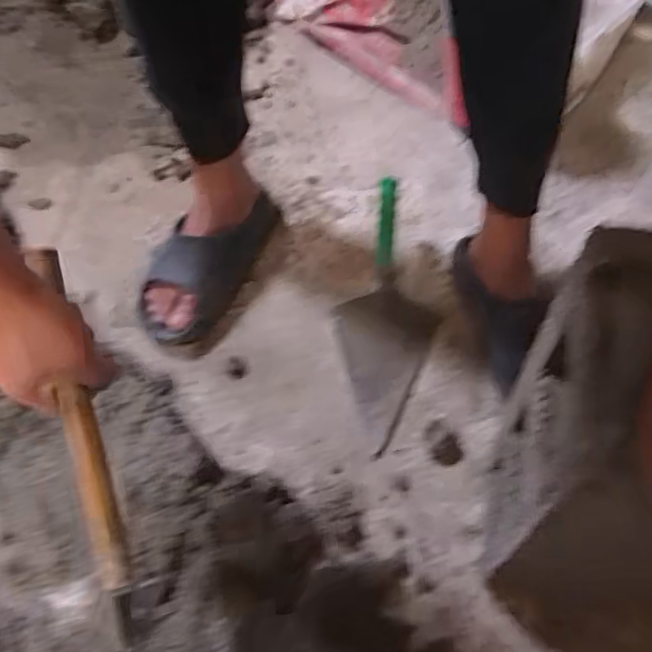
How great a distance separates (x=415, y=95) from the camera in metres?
0.991

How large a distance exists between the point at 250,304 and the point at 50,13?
74.6cm

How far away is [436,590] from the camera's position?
0.611m

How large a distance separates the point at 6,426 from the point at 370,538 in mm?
415

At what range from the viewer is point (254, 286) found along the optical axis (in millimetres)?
827

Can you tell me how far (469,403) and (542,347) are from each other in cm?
27.6

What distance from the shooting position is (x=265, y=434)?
712 millimetres

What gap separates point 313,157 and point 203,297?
303 mm

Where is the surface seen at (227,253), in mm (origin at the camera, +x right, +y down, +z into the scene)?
(-131, -98, 839)

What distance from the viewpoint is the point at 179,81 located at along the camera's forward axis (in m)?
0.606

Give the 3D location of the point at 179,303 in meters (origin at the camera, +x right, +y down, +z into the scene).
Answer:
(-0.181, -0.028, 0.784)

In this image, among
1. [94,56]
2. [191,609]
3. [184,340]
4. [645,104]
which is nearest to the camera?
[191,609]

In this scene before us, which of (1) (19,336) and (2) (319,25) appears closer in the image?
(1) (19,336)

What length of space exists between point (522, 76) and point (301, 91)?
1.788 ft

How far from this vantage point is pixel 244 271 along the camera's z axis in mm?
839

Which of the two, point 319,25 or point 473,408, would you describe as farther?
point 319,25

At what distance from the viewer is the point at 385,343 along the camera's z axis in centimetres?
76.0

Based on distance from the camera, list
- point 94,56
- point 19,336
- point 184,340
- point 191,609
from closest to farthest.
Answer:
point 19,336
point 191,609
point 184,340
point 94,56

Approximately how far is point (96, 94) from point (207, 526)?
2.625 ft

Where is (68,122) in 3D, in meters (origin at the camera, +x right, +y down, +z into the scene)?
(-0.425, -0.340, 1.055)

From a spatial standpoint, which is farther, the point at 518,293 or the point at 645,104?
the point at 645,104

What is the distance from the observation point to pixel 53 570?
0.639 meters

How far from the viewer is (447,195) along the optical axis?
2.904ft
